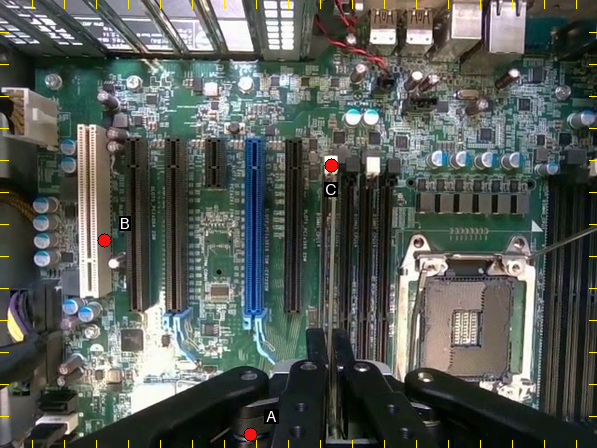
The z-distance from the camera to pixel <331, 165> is 17.9 cm.
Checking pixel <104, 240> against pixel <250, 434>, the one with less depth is pixel <250, 434>.
